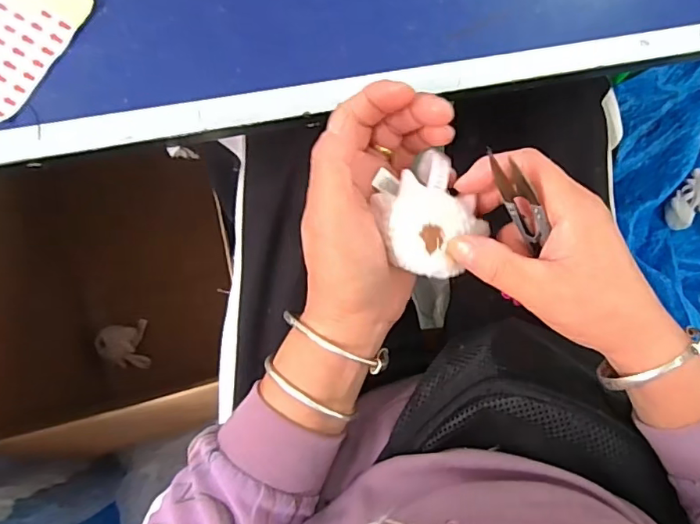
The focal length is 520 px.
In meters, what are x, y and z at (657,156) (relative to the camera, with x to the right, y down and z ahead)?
(0.524, -0.180, 0.816)

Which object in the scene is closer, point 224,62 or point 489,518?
point 489,518

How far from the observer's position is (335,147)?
0.261 m

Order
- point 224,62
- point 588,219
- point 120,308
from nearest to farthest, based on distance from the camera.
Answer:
point 588,219 → point 224,62 → point 120,308

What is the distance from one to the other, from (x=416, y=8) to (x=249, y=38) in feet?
0.354

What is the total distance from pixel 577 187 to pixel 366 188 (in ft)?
0.386

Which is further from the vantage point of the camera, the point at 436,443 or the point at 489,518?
the point at 436,443

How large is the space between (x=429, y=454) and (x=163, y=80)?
28.4 cm

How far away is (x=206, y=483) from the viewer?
31.2cm

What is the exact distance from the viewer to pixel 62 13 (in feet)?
1.121

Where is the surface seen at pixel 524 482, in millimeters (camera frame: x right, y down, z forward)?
(108, 135, 305)

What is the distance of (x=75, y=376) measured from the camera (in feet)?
2.665

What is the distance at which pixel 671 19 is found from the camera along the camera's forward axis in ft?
1.095

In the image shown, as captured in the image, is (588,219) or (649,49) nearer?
(588,219)

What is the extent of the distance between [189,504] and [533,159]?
0.890ft

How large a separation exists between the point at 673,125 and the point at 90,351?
97.5cm

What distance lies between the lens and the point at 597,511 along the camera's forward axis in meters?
0.268

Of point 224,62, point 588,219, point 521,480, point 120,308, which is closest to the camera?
point 588,219

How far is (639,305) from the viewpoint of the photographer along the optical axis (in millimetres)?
262

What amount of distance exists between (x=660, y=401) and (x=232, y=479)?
0.249 metres

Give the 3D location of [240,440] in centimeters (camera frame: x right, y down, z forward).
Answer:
(-5.9, 10.1, 30.9)

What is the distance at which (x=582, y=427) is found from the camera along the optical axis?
30.0cm

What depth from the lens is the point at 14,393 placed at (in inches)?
26.54
